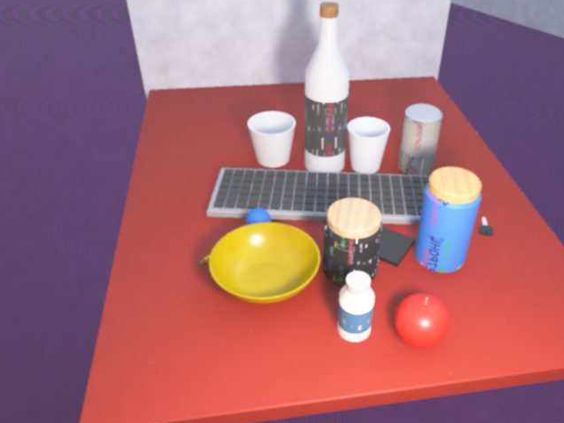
Depth of the cup near (367,147) from the viewer? Roughly is fine. -> About 942 millimeters.
how far apart the keyboard near (315,193) and the can near (420,139)
Roughly is fine. -> Approximately 210 millimeters.
I need to know if the bowl near (265,262) is closer than 1000 millimeters to the camera. -> yep
For this image, determine the depth of the keyboard near (315,193). Roughly is fine. -> Roughly 920 millimeters from the viewpoint.
How far away from the viewer does point (267,231) sit? Roughly is fine. -> Roughly 815 millimeters.
Tell which is farther away: point (327,258) or the can near (420,139). -> the can near (420,139)
How much extra depth does point (301,151) have over point (244,391)? Roughly is fine. -> Around 414 millimeters deeper.
Given point (273,0) and point (269,156), return the one farther from the camera. -> Point (273,0), by depth.
